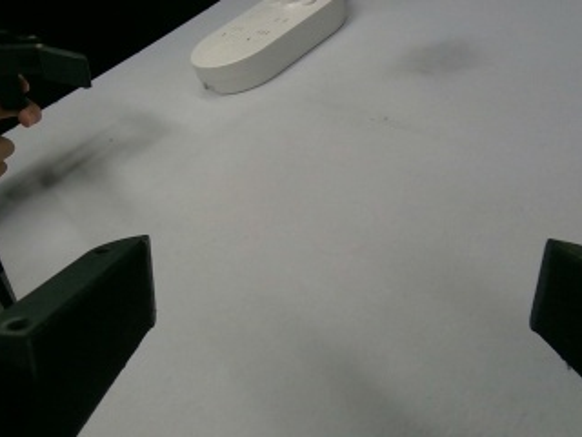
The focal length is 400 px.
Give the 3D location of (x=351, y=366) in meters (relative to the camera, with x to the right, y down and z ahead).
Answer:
(0.027, 0.065, 0.172)

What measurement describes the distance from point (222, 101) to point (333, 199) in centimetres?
19.1

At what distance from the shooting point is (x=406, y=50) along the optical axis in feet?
1.09

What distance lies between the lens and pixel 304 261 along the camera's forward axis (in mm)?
219

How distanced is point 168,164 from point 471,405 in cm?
27.8

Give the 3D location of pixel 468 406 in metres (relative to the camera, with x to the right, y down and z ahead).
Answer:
(0.067, 0.071, 0.147)

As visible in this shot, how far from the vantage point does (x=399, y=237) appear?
20.9 cm

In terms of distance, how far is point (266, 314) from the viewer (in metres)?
0.20

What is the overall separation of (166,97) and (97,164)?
10.6 centimetres

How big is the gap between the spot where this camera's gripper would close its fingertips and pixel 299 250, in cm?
11.4

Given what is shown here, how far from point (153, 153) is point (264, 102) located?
0.356 feet

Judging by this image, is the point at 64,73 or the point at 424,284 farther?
the point at 64,73

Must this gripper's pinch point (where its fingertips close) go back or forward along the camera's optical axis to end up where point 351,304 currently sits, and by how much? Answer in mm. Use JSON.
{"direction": "forward", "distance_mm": 80}

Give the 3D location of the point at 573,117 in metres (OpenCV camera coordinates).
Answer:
(0.164, -0.058, 0.223)

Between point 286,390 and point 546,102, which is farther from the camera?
point 546,102

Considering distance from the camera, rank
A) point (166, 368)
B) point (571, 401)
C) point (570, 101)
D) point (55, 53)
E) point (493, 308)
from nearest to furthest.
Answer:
point (571, 401), point (493, 308), point (166, 368), point (570, 101), point (55, 53)

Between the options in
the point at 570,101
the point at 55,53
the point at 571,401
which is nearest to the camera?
the point at 571,401

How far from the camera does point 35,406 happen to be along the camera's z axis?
5.9 cm

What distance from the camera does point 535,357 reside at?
0.492ft

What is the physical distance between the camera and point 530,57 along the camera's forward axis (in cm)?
27.2

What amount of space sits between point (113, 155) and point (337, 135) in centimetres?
22.2

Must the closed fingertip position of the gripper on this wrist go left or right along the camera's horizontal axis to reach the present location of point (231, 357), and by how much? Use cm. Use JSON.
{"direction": "left", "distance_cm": 4.1}

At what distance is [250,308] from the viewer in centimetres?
21.0

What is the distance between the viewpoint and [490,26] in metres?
0.31

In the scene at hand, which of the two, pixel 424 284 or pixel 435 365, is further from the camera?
pixel 424 284

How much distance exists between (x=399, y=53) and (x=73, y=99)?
419 millimetres

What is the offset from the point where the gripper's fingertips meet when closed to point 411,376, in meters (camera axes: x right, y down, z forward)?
(0.038, 0.058, 0.049)
